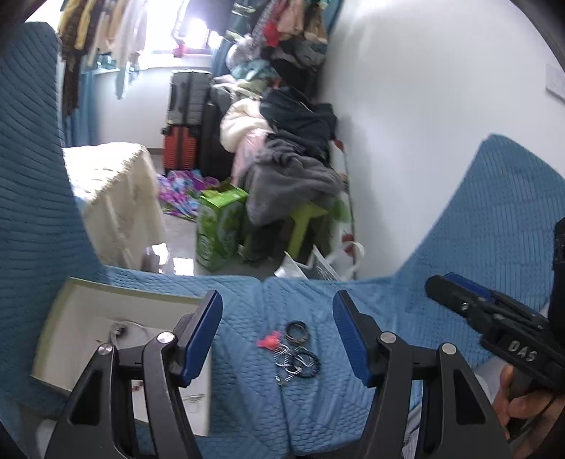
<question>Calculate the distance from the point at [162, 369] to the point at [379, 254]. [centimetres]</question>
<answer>roughly 80.5 centimetres</answer>
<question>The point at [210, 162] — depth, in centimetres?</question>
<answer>roughly 144.2 centimetres</answer>
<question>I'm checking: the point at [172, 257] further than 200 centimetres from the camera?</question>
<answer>no</answer>
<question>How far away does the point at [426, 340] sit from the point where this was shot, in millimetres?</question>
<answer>roughly 402 millimetres</answer>
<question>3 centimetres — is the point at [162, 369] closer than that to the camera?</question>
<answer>no</answer>
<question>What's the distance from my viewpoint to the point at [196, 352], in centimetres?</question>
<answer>roughly 7.3 centimetres</answer>
